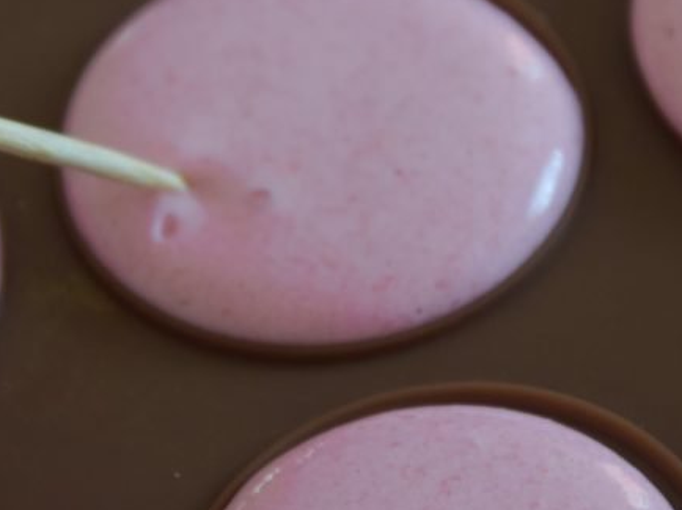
### Tell me the distance from the viewpoint to the pink macaron batter round located at (326, 148). [inches] No need to be exact. Format: JSON
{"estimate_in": 10}

